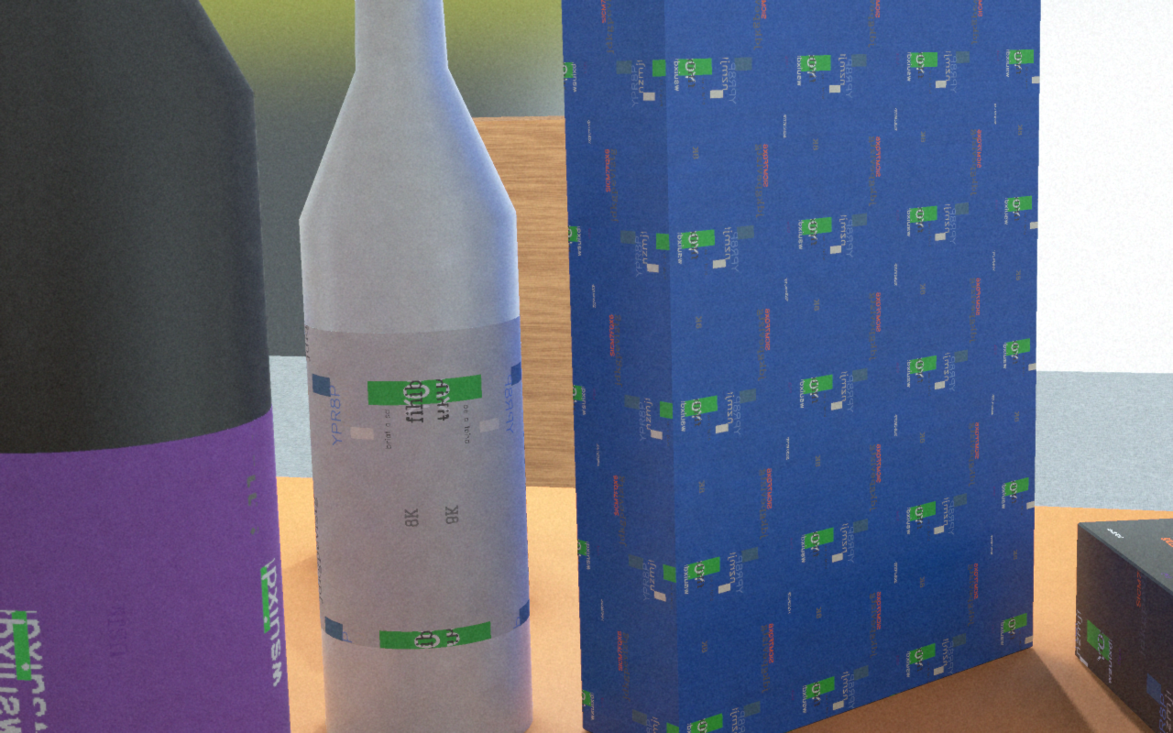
**Given 0.2 m, is pixel (31, 652) nearer the camera than that?**
no

**Given 0.2 m, is pixel (157, 683) nearer the camera than that?**
no

**Given 0.31 m, is pixel (592, 706) nearer the camera than that?**
no

